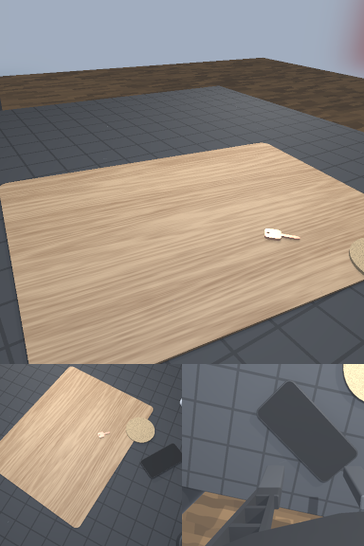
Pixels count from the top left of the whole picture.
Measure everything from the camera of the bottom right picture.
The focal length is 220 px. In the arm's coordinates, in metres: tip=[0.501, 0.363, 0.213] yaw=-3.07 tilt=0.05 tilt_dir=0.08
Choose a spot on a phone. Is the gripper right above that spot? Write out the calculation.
Phone: pixel (306, 431)
Going straight down, the gripper lands at: (311, 425)
Gap right in the picture ≈ -0.007 m
Gap up in the picture ≈ -0.009 m
Picture right, in the arm's axes = (cos(yaw), sin(yaw)) = (cos(-3.07), sin(-3.07)) = (-0.997, -0.072)
Picture up, in the arm's axes = (-sin(yaw), cos(yaw)) = (0.072, -0.997)
Move = gap right × picture right + gap up × picture up = -0.007 × (-0.997, -0.072) + (-0.009) × (0.072, -0.997) = (0.006, 0.009) m
Goal = tip + move = (0.501, 0.363) + (0.006, 0.009) = (0.507, 0.372) m
Distance to move = √(0.006² + 0.009²) = 0.011 m
Lined up (within 0.02 m)? 0.011 < 0.02, so yes
